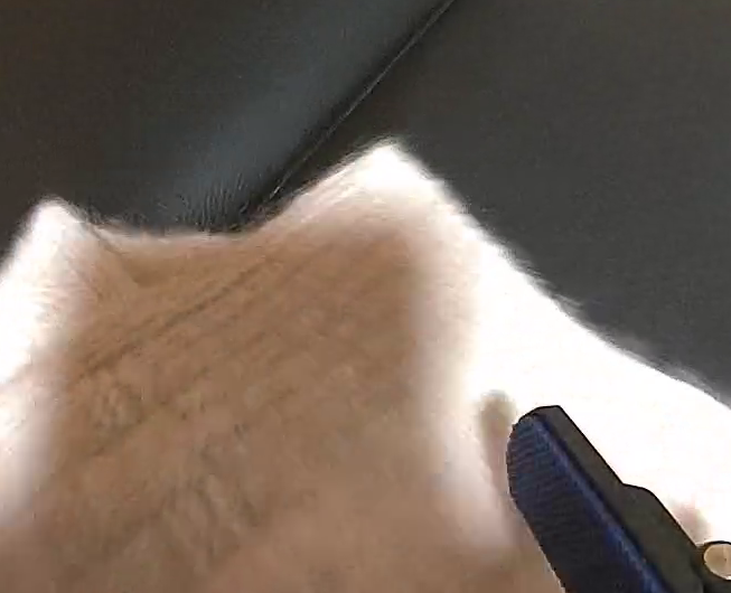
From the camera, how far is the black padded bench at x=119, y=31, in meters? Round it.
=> 0.22 m, roughly.
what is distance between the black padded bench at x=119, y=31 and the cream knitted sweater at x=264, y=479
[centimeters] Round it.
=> 16 cm or so.
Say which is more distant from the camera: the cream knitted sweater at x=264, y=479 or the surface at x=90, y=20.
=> My answer is the surface at x=90, y=20.
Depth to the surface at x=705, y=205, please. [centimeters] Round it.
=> It's 18 cm away.
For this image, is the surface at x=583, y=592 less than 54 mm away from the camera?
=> Nope.
